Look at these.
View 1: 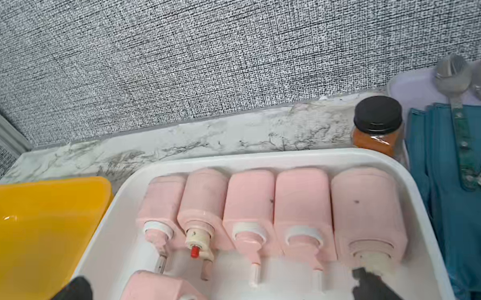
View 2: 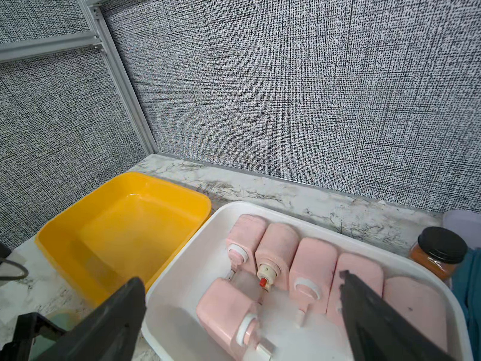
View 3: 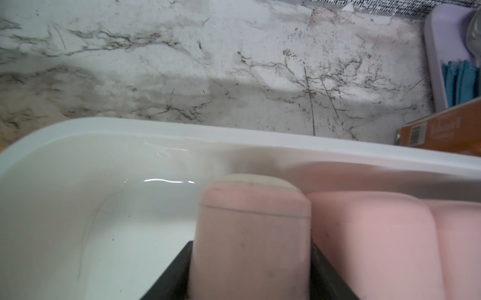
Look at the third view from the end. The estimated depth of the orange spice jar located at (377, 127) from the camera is 27.9 centimeters.
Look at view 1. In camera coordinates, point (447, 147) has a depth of 35.1 centimeters.
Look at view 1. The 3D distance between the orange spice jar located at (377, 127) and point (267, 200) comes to 13.0 centimeters.
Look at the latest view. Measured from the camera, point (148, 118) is 14.8 centimeters away.
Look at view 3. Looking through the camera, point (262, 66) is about 17.0 centimeters away.
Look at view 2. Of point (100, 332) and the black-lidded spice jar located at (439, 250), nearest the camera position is point (100, 332).
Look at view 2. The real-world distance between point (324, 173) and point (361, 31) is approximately 29.2 centimeters.
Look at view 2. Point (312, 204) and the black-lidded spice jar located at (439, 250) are 25.0 centimeters apart.
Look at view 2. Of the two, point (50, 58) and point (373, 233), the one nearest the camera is point (373, 233).
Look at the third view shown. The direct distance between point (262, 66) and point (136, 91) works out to 12.0 centimeters.
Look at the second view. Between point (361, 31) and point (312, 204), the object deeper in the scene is point (312, 204).
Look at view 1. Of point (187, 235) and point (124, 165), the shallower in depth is point (187, 235).
